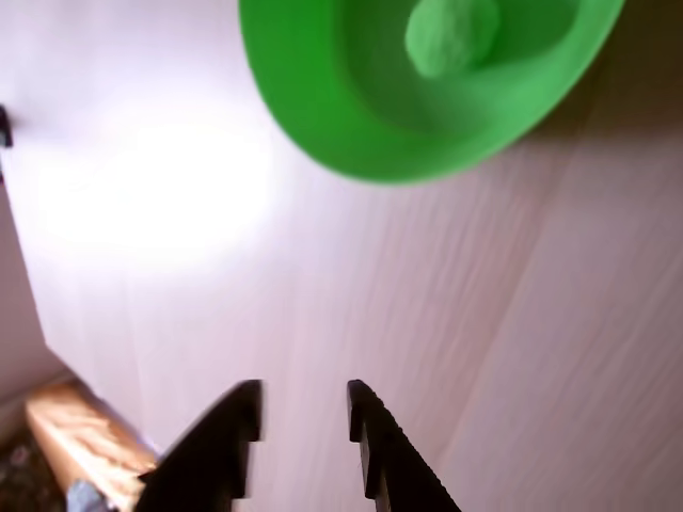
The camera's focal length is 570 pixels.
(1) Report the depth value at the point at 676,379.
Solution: Close to 23.3 centimeters.
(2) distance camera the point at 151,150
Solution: 41.8 centimeters from the camera.
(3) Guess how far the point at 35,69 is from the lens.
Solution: Roughly 48.4 centimeters from the viewpoint.
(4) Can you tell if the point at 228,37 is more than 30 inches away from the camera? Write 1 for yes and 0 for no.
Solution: 0
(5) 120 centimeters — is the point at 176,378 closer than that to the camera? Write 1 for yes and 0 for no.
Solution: 1
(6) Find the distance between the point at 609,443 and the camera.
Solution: Around 26.4 centimeters.
